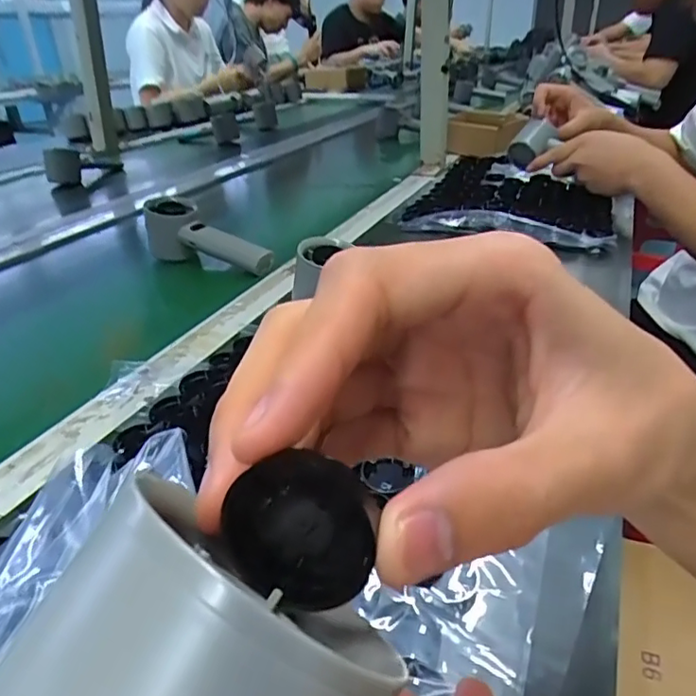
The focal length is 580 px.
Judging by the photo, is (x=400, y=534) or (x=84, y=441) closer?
(x=400, y=534)

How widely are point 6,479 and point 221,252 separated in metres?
0.351

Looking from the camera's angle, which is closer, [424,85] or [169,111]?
[424,85]

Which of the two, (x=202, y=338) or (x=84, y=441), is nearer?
(x=84, y=441)

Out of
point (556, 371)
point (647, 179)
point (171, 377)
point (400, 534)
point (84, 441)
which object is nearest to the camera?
point (400, 534)

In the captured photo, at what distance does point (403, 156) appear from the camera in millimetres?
1288

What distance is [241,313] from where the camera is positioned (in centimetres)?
52.4

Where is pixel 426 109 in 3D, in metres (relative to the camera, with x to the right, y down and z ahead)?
(0.143, -0.433, 1.045)

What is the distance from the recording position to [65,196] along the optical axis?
3.333 feet

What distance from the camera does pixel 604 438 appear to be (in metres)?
0.125

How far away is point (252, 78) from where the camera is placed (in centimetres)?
194.8

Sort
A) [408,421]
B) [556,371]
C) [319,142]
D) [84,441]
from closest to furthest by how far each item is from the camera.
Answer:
[556,371] → [408,421] → [84,441] → [319,142]

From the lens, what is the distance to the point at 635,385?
141 millimetres

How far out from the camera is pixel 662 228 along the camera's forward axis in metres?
0.676

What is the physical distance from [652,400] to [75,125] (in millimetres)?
1575

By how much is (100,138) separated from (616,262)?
1.105m

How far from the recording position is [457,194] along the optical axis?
34.09 inches

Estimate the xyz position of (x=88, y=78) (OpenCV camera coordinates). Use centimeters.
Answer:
(-54.2, -56.1, 120.2)

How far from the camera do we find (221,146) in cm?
141.3

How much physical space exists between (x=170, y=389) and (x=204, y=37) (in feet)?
6.580

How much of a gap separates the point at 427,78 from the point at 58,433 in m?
0.847

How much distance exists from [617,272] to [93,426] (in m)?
0.543

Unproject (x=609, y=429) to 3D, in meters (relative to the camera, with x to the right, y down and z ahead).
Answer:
(0.058, 0.018, 0.127)
